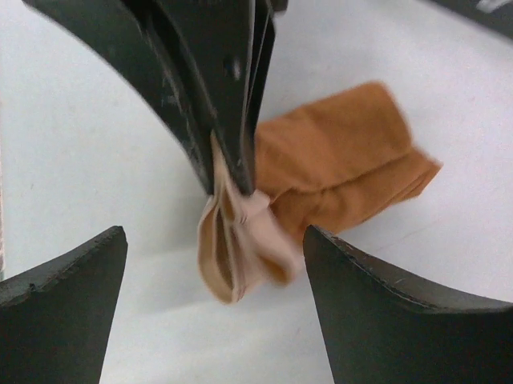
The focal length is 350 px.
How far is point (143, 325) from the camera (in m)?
0.193
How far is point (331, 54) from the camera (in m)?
0.290
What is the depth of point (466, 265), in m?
0.335
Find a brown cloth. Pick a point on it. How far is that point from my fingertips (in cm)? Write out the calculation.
Where the fingertips would meet: at (214, 233), depth ≈ 14.9 cm
Brown cloth: at (341, 164), depth ≈ 24.6 cm
Ahead = object depth - fingertip depth = 24.6 - 14.9 = 9.7 cm
Right of the fingertips ≈ 9.1 cm
Down from the fingertips ≈ -3.8 cm
Distance = sqrt(ahead^2 + right^2 + down^2) = sqrt(9.7^2 + 9.1^2 + (-3.8)^2) = 13.8 cm
